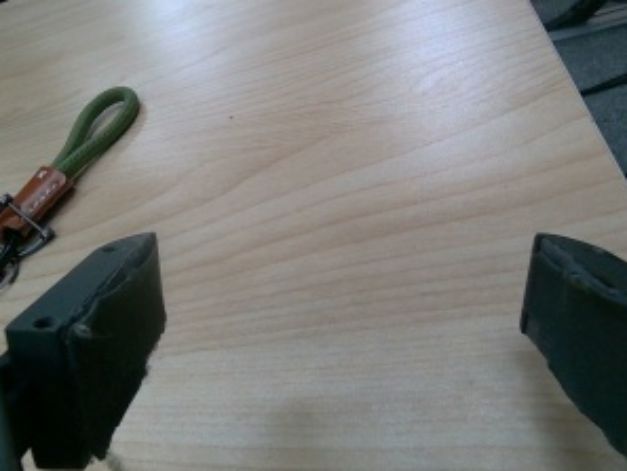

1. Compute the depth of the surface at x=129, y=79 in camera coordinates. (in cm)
~26.6 centimeters
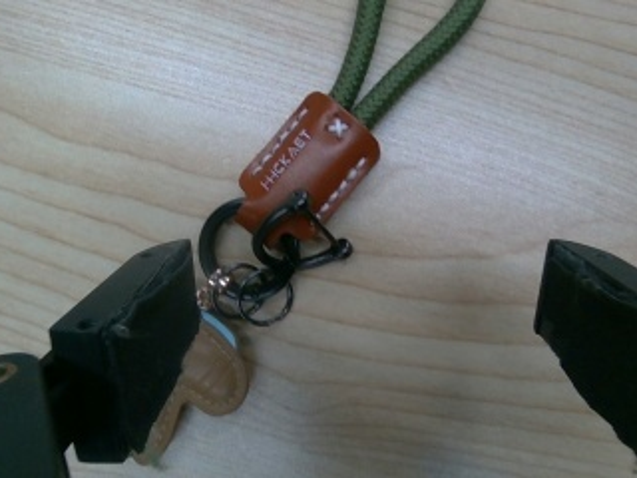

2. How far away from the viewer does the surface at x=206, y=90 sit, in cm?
~12.1 centimeters
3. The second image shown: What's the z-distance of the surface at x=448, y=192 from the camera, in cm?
~11.8 centimeters
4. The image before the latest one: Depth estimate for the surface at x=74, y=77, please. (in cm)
~29.3 centimeters
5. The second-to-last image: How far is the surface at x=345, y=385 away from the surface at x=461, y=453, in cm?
~3.1 centimeters
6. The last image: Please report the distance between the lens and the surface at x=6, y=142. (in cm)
~12.5 centimeters
